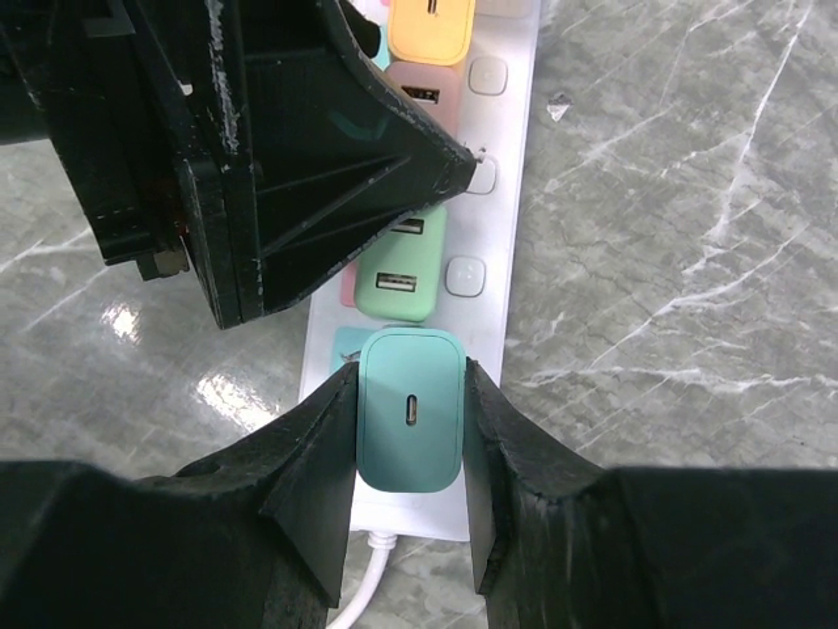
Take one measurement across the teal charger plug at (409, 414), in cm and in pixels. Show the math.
True size ≈ 4.4 cm
Opposite edges: (407, 492), (413, 327)
Size in the image = √((413 − 407)² + (492 − 327)²) = 165 px
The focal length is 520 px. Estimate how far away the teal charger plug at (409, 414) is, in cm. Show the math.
Distance = focal length × true size ÷ size in the image = 520 × 4.4 ÷ 165 = 13.9 cm
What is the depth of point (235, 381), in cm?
23.1
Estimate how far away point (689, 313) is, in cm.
23.4
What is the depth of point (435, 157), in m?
0.14
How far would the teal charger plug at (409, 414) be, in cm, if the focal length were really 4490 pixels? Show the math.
Distance = focal length × true size ÷ size in the image = 4490 × 4.4 ÷ 165 = 119.7 cm
